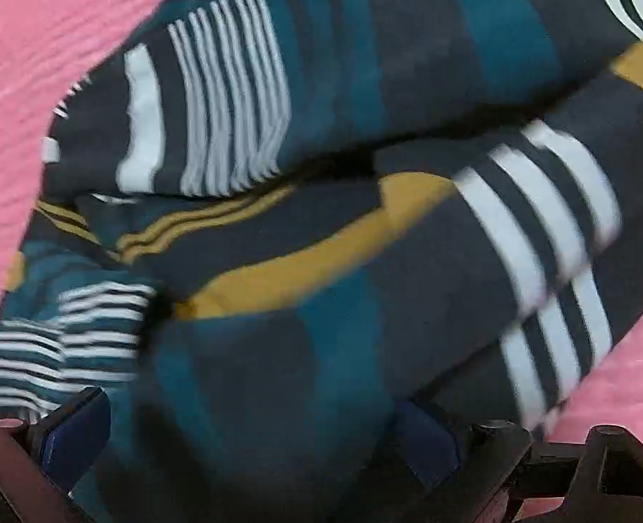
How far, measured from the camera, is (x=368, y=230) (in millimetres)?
208

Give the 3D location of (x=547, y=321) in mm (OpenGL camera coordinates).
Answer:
(74, -19, -160)

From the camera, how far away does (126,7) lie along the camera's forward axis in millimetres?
304

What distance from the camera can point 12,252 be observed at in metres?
0.31

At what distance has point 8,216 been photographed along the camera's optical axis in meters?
0.32

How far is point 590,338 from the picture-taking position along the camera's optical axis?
0.16m

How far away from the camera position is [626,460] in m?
0.08

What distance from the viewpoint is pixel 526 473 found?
8.1cm

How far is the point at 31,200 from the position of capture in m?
0.31

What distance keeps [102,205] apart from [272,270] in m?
0.11

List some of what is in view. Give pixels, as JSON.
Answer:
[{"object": "shirt", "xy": [389, 143]}]

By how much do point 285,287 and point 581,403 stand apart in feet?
0.41

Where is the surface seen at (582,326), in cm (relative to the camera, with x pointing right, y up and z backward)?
(8.9, -2.2, -16.3)
